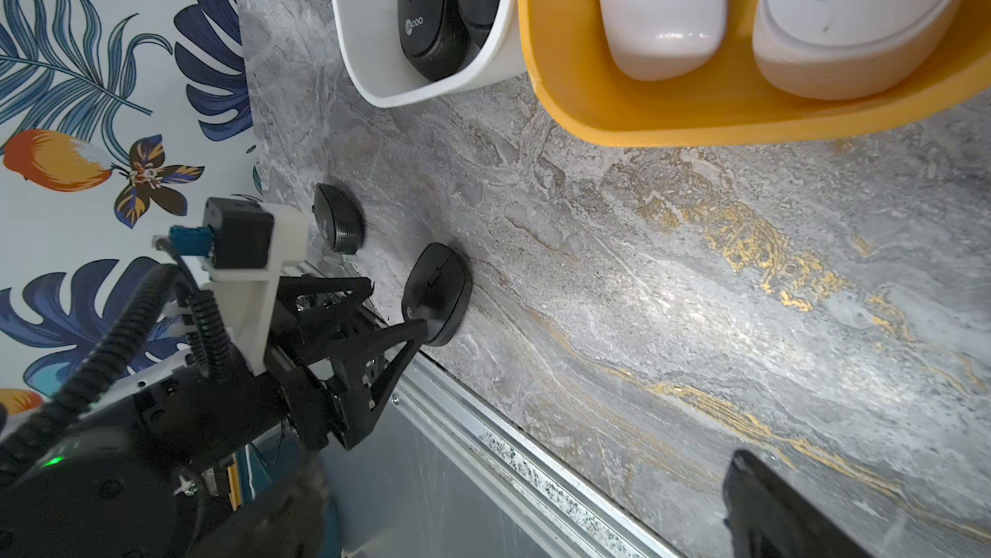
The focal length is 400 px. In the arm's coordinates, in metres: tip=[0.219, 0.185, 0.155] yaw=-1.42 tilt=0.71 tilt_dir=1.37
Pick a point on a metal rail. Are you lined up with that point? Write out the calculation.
Metal rail: pixel (533, 475)
Spot straight below the gripper: (717, 295)
Gap right in the image ≈ -0.126 m
Gap up in the image ≈ -0.179 m
Image right, in the arm's axes = (cos(yaw), sin(yaw)) = (cos(-1.42), sin(-1.42)) = (0.150, -0.989)
Image up, in the arm's axes = (-sin(yaw), cos(yaw)) = (0.989, 0.150)
Move = gap right · image right + gap up · image up = -0.126 · (0.150, -0.989) + (-0.179) · (0.989, 0.150) = (-0.196, 0.098) m
Target = tip + move = (0.219, 0.185) + (-0.196, 0.098) = (0.023, 0.283) m
Length of the move = √((-0.196)² + 0.098²) = 0.219 m
Lined up (within 0.02 m)? 0.219 ≥ 0.02, so no
